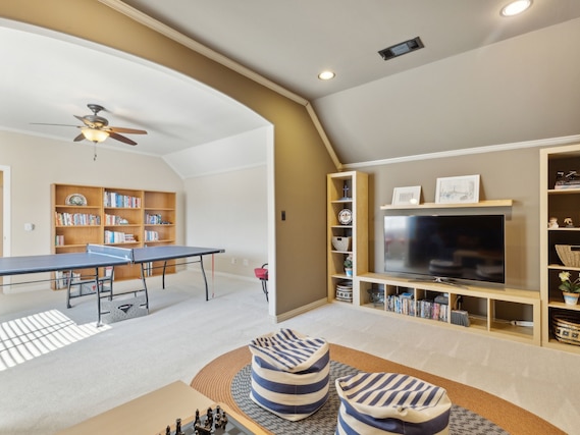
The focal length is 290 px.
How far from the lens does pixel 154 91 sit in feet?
11.1

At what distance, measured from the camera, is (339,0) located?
82.1 inches

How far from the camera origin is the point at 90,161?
547 centimetres

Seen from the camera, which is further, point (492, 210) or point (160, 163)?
point (160, 163)

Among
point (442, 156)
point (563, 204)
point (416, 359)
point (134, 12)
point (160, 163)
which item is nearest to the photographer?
point (134, 12)

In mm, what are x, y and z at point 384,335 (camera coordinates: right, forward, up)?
(980, 3114, -1232)

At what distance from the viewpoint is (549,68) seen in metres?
2.73

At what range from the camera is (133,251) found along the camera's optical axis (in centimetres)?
384

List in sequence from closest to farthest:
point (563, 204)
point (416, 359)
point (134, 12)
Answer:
point (134, 12)
point (416, 359)
point (563, 204)

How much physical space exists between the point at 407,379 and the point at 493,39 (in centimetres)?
282

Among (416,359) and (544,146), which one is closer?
(416,359)

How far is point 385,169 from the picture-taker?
428cm

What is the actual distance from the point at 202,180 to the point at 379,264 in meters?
4.29

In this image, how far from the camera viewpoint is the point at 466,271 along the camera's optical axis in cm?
343

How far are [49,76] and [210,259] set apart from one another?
421 cm

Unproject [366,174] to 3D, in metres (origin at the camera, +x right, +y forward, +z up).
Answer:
(1.10, 4.32, 0.62)

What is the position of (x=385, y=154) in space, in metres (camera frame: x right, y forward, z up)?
(1.31, 4.13, 0.87)

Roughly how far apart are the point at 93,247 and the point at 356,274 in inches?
150

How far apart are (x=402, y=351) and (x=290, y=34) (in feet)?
9.67

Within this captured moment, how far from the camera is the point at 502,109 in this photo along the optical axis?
124 inches

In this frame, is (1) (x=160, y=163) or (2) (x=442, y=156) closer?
(2) (x=442, y=156)

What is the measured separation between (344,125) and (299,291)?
2.27m

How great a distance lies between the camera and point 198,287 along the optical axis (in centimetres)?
507
